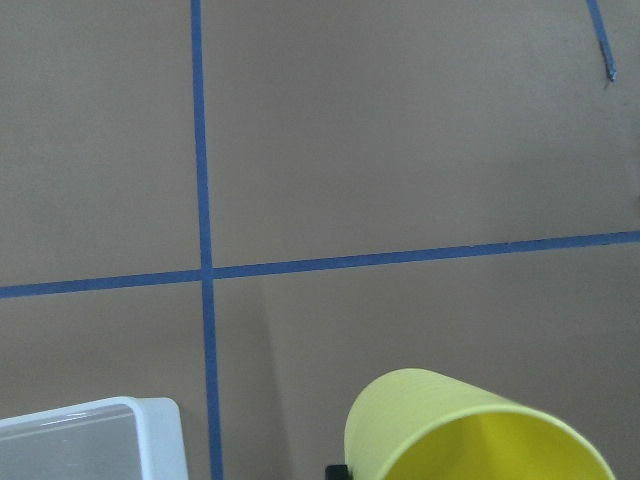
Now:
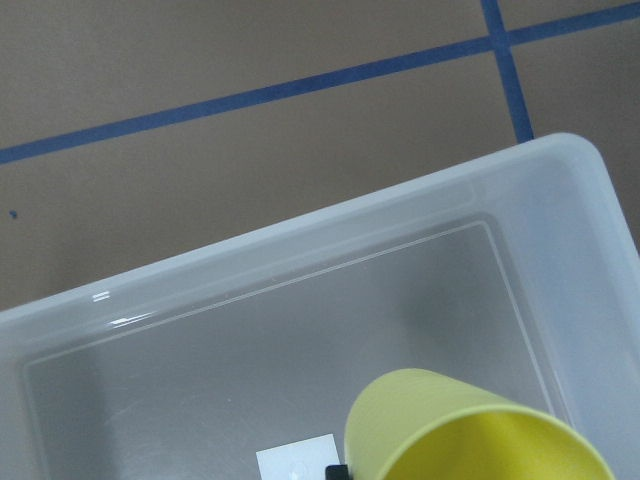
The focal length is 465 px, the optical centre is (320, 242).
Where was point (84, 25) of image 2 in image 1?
out of view
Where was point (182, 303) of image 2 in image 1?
out of view
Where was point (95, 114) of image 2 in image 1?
out of view
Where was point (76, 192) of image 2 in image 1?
out of view
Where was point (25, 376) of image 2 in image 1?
out of view
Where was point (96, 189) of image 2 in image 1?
out of view
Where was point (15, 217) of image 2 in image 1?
out of view
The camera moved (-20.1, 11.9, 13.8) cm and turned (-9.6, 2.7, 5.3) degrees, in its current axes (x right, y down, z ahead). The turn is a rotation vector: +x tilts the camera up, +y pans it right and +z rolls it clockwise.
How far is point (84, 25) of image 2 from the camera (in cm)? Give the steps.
In image 1: out of view, so can't triangulate
Estimated depth ≈ 26.1 cm
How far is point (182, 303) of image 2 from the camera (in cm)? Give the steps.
In image 1: out of view, so can't triangulate
Estimated depth ≈ 25.4 cm
